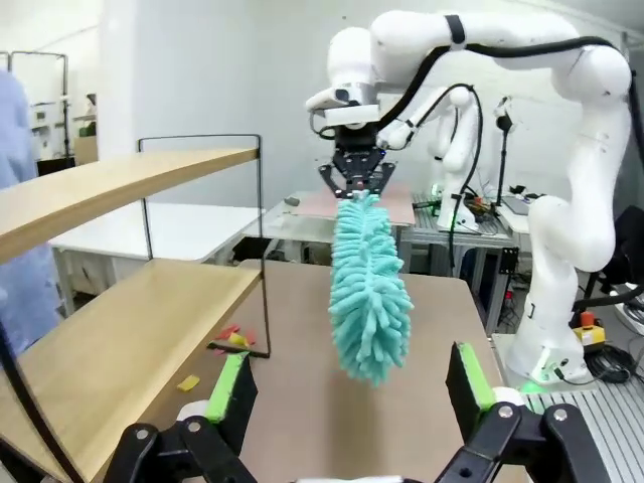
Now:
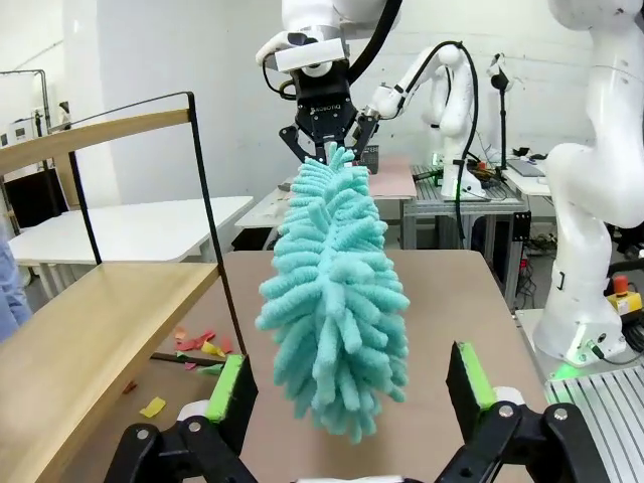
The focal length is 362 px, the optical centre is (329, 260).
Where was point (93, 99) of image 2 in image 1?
[120, 96]
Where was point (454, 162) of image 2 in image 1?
[452, 196]
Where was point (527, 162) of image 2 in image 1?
[521, 200]
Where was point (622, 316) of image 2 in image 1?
[585, 346]
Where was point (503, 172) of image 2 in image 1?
[497, 208]
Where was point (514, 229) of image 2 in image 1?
[501, 263]
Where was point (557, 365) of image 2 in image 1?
[523, 382]
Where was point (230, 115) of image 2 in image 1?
[244, 125]
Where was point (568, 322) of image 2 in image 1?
[534, 346]
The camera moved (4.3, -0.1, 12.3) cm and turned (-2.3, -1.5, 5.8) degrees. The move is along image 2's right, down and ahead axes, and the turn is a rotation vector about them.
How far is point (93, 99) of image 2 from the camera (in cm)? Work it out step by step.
In image 1: (120, 96)
Lens distortion: too large to triangulate
Depth ≈ 138.4 cm
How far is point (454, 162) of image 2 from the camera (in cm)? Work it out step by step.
In image 1: (452, 196)
Lens distortion: too large to triangulate
Depth ≈ 156.5 cm
